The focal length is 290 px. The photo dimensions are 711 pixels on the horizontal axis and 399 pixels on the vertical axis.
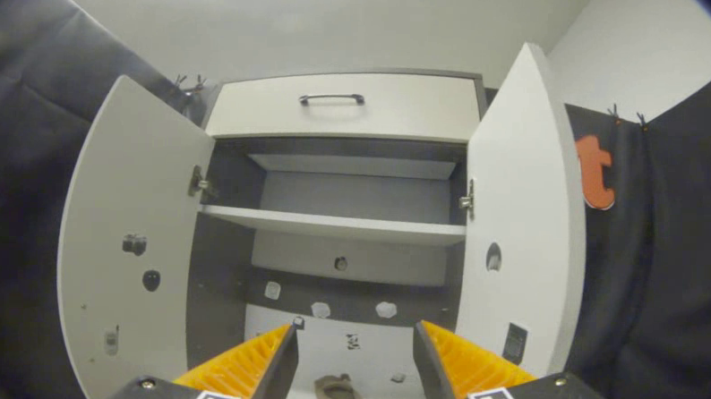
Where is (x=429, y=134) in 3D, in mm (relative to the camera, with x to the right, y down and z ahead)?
(120, -120, 445)

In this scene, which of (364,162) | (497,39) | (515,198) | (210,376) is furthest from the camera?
(497,39)

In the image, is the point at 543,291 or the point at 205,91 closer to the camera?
the point at 543,291

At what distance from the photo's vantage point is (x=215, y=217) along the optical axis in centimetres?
54.2

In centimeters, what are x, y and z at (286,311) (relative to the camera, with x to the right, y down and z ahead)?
(-17.5, 32.1, 65.7)

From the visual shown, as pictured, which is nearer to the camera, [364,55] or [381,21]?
[381,21]

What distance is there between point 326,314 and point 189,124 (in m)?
0.560

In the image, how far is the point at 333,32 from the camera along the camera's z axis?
1.724 meters

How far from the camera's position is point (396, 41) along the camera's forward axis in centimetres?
189.5

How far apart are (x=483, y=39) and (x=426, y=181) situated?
1.948m

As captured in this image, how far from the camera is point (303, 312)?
2.141ft

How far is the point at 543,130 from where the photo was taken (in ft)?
0.603

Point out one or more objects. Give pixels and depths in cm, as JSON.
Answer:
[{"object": "shoe cabinet", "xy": [339, 174], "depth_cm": 72.4}]

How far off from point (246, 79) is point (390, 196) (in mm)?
458

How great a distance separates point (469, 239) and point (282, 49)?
2027 millimetres

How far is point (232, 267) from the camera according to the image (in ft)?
2.011

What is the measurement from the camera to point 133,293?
30.3 cm

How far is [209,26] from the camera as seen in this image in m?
1.402
